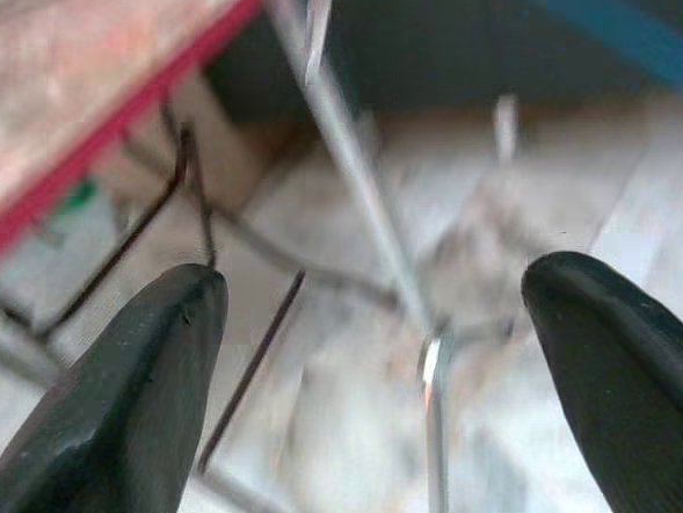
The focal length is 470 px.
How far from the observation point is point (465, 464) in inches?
30.08

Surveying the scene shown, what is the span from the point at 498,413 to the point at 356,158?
23.91 inches

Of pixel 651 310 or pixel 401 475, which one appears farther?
pixel 401 475

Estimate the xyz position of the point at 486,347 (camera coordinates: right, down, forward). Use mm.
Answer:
(270, 169, 878)

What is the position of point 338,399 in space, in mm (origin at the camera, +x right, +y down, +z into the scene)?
(-6, 273, 905)

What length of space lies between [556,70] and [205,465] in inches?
39.69

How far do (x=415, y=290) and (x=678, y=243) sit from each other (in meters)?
0.698

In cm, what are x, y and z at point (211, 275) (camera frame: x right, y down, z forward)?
(-2.6, 0.4, 9.4)

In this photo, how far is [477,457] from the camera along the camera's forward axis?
2.509 ft

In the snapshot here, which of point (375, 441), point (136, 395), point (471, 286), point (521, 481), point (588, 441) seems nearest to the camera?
point (136, 395)

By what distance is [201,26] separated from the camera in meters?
0.381

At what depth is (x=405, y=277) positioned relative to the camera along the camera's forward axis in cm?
46.5

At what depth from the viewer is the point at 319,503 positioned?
0.793 m

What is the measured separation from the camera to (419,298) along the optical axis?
0.490 meters

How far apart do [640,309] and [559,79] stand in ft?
3.190

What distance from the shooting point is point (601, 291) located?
3.10 inches

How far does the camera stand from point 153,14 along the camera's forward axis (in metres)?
0.410

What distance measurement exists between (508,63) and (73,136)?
2.761ft

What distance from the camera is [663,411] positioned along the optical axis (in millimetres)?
62

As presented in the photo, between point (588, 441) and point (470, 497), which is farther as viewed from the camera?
point (470, 497)

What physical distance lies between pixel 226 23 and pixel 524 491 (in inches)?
29.00

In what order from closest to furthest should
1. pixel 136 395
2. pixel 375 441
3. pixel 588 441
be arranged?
1. pixel 136 395
2. pixel 588 441
3. pixel 375 441
